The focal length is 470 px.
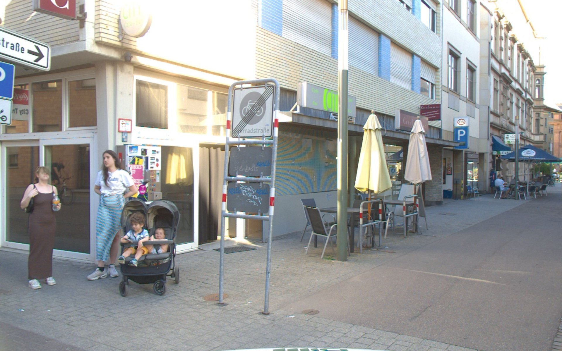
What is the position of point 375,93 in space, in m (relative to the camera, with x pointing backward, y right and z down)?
(-15.08, 2.88, -2.42)

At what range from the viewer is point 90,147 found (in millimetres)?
7581

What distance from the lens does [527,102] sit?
160 feet

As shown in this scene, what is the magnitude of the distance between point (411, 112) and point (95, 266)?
1362cm

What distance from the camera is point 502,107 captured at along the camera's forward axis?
3616 cm

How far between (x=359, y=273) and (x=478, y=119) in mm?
24397

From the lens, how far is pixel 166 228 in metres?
6.43

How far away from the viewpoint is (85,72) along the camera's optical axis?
780 cm

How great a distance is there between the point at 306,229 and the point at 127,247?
449 centimetres

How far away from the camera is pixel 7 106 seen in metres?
5.85

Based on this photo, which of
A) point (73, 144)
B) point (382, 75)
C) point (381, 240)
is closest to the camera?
point (73, 144)

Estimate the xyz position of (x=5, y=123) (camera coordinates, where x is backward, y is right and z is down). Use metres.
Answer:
(-5.84, -3.46, -0.58)

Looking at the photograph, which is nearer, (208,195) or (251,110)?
(251,110)

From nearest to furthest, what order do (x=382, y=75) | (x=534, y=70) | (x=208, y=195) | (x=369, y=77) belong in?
1. (x=208, y=195)
2. (x=369, y=77)
3. (x=382, y=75)
4. (x=534, y=70)

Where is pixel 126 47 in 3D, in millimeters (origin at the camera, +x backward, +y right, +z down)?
(-7055, -2375, -1784)

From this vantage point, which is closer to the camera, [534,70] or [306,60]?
[306,60]

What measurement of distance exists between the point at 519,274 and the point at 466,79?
2070 centimetres

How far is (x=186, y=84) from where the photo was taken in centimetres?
878

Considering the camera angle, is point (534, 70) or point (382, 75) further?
point (534, 70)

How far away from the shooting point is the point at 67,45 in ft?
24.6

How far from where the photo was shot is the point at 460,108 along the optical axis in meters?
25.0

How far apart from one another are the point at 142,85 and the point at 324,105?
4247 millimetres

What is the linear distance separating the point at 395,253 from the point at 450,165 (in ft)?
60.0
